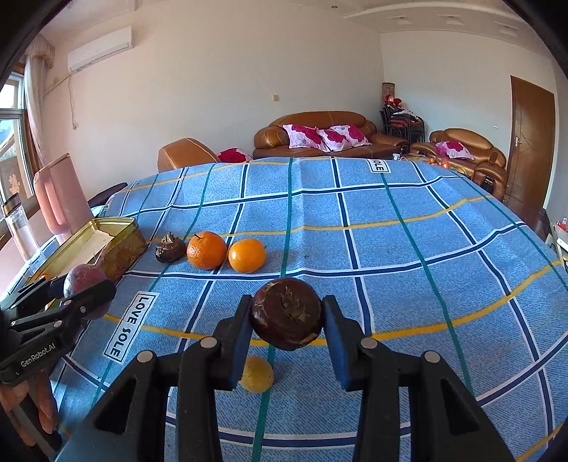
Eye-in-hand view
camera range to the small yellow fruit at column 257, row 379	11.9cm.
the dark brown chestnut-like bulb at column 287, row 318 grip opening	3.6cm.
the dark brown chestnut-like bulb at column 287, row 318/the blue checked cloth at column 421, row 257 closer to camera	The dark brown chestnut-like bulb.
